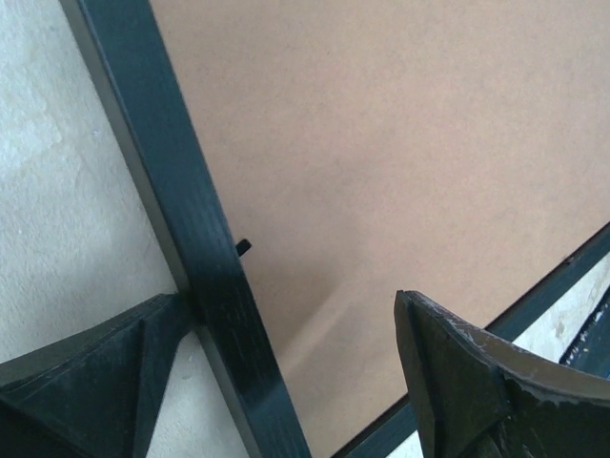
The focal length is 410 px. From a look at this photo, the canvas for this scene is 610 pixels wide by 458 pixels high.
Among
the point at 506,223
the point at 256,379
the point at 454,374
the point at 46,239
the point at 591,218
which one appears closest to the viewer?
the point at 454,374

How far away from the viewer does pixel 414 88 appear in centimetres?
19.7

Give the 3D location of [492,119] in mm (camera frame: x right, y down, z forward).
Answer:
(108, -63, 235)

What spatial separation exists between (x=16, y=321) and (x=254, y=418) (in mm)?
90

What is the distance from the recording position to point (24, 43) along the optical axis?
121 mm

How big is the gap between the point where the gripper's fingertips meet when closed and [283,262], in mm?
24

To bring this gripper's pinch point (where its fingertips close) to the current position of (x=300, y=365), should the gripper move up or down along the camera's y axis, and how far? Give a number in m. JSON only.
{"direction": "down", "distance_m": 0.034}

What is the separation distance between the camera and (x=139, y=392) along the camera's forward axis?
114 millimetres

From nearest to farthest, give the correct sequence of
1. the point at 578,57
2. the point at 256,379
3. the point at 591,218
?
the point at 256,379 < the point at 578,57 < the point at 591,218

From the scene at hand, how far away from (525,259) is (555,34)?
0.481 ft

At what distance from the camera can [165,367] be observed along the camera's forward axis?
135 millimetres

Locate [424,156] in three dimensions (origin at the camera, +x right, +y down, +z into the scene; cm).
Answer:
(6.1, -3.6, 20.8)

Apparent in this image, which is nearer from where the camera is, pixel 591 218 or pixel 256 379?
pixel 256 379

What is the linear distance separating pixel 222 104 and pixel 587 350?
1.206 feet

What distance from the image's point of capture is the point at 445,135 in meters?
0.21

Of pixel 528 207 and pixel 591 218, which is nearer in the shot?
pixel 528 207

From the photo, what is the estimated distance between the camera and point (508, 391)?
7.1 centimetres

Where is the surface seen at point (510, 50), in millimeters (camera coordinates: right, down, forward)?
(120, -104, 237)

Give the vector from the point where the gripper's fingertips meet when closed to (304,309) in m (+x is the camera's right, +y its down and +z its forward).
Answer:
(0.006, 0.008, 0.029)

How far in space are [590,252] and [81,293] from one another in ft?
1.17

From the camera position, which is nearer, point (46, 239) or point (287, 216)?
point (46, 239)

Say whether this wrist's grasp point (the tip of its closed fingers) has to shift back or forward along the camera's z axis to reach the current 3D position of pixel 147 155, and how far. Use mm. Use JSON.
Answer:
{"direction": "back", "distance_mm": 21}

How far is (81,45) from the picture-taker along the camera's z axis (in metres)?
0.12

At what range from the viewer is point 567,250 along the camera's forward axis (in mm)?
308

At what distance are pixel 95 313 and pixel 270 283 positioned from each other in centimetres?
6.4

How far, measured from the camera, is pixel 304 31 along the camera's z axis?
16.2cm

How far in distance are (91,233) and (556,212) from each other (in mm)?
297
